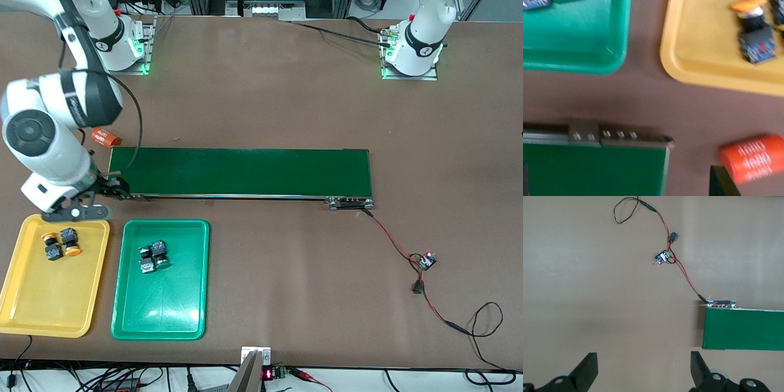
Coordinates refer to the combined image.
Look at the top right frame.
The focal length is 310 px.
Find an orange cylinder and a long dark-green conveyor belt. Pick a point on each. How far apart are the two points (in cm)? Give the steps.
Orange cylinder: at (757, 159), depth ≈ 39.5 cm
Long dark-green conveyor belt: at (588, 195), depth ≈ 33.3 cm
Difference in the image plane ≈ 20.6 cm
Depth difference = 39.5 − 33.3 = 6.2 cm
Straight-line distance = √(difference in the image plane² + depth difference²) = √(20.6² + 6.2²) = 21.5 cm
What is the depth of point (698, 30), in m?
0.388
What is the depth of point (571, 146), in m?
0.320
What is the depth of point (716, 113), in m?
0.415
